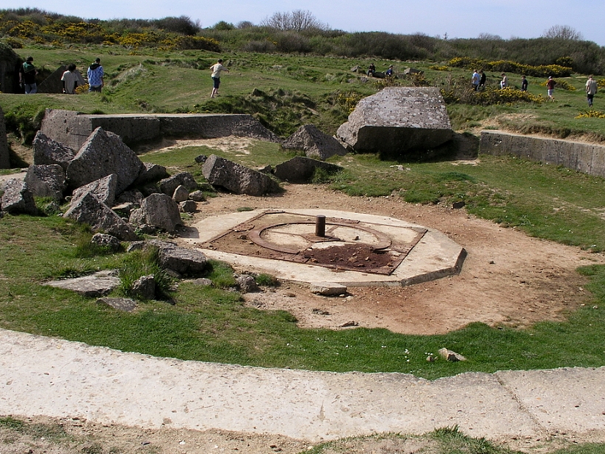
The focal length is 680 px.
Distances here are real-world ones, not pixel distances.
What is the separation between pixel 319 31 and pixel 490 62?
1991 centimetres

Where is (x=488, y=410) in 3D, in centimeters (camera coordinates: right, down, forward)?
(139, 137, 503)

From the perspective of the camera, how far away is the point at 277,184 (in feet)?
45.7

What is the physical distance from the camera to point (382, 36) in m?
51.9

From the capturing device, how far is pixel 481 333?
6.93 m

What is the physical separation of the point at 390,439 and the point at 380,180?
10373 millimetres

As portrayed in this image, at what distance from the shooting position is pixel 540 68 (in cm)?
4055

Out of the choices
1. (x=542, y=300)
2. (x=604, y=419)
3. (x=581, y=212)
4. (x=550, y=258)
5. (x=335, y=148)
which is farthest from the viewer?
(x=335, y=148)

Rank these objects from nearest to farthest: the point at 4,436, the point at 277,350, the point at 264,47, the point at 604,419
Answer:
the point at 4,436, the point at 604,419, the point at 277,350, the point at 264,47

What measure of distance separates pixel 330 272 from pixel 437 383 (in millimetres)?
3523

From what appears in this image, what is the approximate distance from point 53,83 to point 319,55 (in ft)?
85.0

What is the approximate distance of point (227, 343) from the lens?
612 cm

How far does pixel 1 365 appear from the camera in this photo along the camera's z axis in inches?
201

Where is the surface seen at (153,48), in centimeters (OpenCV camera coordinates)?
(-756, -904, 3472)

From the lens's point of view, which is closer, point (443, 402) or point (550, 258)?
point (443, 402)

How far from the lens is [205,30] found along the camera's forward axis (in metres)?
52.0

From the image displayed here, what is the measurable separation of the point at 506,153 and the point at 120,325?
13169 millimetres

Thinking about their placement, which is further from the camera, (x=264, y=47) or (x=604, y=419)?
(x=264, y=47)

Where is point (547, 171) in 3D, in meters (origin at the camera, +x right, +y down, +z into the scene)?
(5.57, -1.26, 15.48)

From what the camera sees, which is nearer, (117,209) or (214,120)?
(117,209)

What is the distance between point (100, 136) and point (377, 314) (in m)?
6.45

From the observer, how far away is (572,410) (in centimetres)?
508

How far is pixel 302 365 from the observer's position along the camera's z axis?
5.84 m
